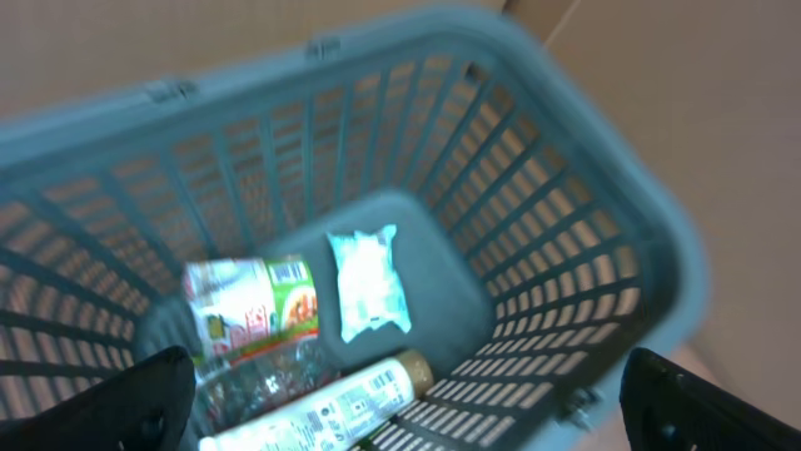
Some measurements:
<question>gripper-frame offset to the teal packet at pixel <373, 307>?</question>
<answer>Left: 3.1 centimeters / down: 19.9 centimeters / forward: 28.5 centimeters.</answer>
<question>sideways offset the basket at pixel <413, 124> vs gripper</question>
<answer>Right: 1.1 centimeters.</answer>
